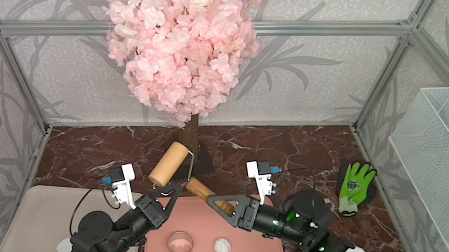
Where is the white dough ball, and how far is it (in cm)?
(222, 246), 89.9 cm
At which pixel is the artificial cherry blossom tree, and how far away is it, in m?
(181, 43), 0.644 m
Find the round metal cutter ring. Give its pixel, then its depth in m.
(180, 243), 0.927 m
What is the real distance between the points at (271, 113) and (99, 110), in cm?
64.0
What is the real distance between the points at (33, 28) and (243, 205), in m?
0.775
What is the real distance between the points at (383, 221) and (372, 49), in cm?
53.2
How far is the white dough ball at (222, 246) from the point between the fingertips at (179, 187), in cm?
29.8
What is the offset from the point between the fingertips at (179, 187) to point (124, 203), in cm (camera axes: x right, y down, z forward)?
-10.8, 2.8, -3.7
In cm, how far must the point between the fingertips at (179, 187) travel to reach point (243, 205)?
13.7
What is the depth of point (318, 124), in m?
1.252
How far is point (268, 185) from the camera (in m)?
0.670
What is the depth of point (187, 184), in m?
0.691
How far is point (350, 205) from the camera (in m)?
0.991
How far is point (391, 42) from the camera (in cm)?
102.5
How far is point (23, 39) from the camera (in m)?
1.005
